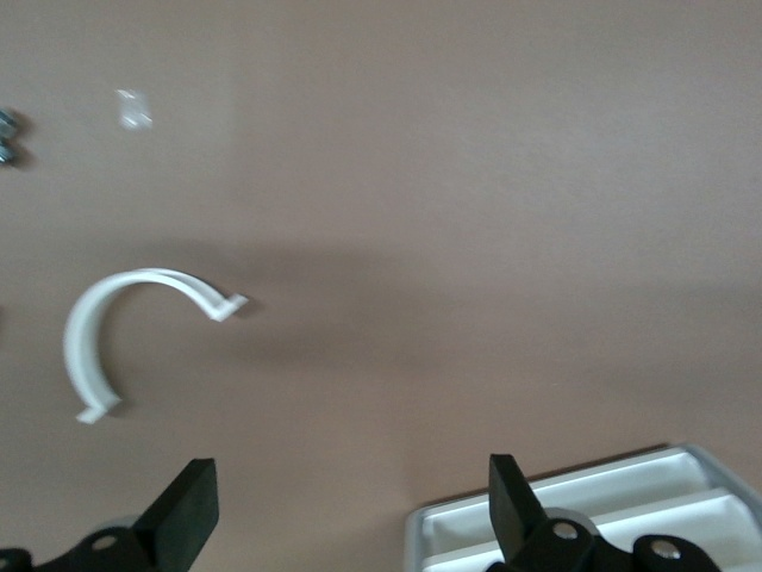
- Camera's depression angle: 79°
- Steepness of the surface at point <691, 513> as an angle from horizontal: 12°
